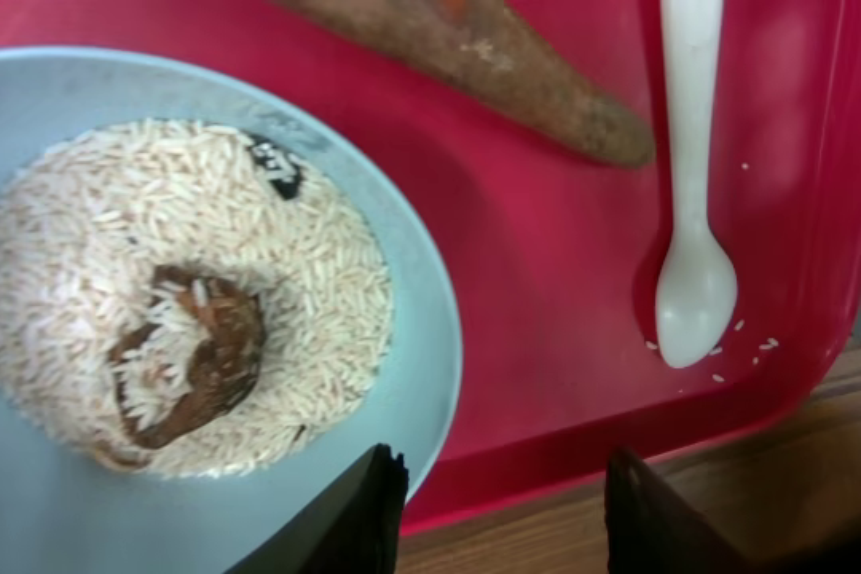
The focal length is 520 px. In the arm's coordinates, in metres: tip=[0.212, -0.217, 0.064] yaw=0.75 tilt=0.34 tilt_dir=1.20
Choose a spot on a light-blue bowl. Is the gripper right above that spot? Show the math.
Light-blue bowl: pixel (416, 343)
Going straight down, the gripper lands at: (430, 326)
Gap right in the image ≈ -0.007 m
Gap up in the image ≈ 0.005 m (measured in the arm's xy plane; from this camera angle, the point appears below the landing spot)
Image right, in the arm's axes = (cos(yaw), sin(yaw)) = (cos(0.75), sin(0.75)) = (0.732, 0.682)
Image up, in the arm's axes = (-sin(yaw), cos(yaw)) = (-0.682, 0.732)
Move = gap right × image right + gap up × image up = -0.007 × (0.732, 0.682) + 0.005 × (-0.682, 0.732) = (-0.009, -0.001) m
New position = tip + move = (0.212, -0.217) + (-0.009, -0.001) = (0.203, -0.218) m
Length of the move = √((-0.009)² + (-0.001)²) = 0.009 m
Lined up (within 0.02 m)? 0.009 < 0.02, so yes
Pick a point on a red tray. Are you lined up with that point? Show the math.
Red tray: pixel (552, 319)
Going straight down, the gripper lands at: (430, 326)
Gap right in the image ≈ 0.042 m
Gap up in the image ≈ -0.002 m
Image right, in the arm's axes = (cos(yaw), sin(yaw)) = (cos(0.75), sin(0.75)) = (0.732, 0.682)
Image up, in the arm's axes = (-sin(yaw), cos(yaw)) = (-0.682, 0.732)
Move = gap right × image right + gap up × image up = 0.042 × (0.732, 0.682) + (-0.002) × (-0.682, 0.732) = (0.032, 0.027) m
New position = tip + move = (0.212, -0.217) + (0.032, 0.027) = (0.244, -0.190) m
Length of the move = √(0.032² + 0.027²) = 0.042 m
Lined up (within 0.02 m)? 0.042 ≥ 0.02, so no
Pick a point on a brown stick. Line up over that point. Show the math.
Brown stick: pixel (504, 64)
Going straight down, the gripper lands at: (430, 326)
Gap right in the image ≈ 0.016 m
Gap up in the image ≈ 0.074 m
Image right, in the arm's axes = (cos(yaw), sin(yaw)) = (cos(0.75), sin(0.75)) = (0.732, 0.682)
Image up, in the arm's axes = (-sin(yaw), cos(yaw)) = (-0.682, 0.732)
Move = gap right × image right + gap up × image up = 0.016 × (0.732, 0.682) + 0.074 × (-0.682, 0.732) = (-0.039, 0.065) m
New position = tip + move = (0.212, -0.217) + (-0.039, 0.065) = (0.173, -0.152) m
Length of the move = √((-0.039)² + 0.065²) = 0.076 m
Lined up to begin with (within 0.02 m)? 0.076 ≥ 0.02, so no
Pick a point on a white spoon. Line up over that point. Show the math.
White spoon: pixel (695, 239)
Going straight down, the gripper lands at: (430, 326)
Gap right in the image ≈ 0.090 m
Gap up in the image ≈ 0.024 m
Image right, in the arm's axes = (cos(yaw), sin(yaw)) = (cos(0.75), sin(0.75)) = (0.732, 0.682)
Image up, in the arm's axes = (-sin(yaw), cos(yaw)) = (-0.682, 0.732)
Move = gap right × image right + gap up × image up = 0.090 × (0.732, 0.682) + 0.024 × (-0.682, 0.732) = (0.050, 0.079) m
New position = tip + move = (0.212, -0.217) + (0.050, 0.079) = (0.262, -0.138) m
Length of the move = √(0.050² + 0.079²) = 0.093 m
Lined up to begin with (within 0.02 m)? 0.093 ≥ 0.02, so no
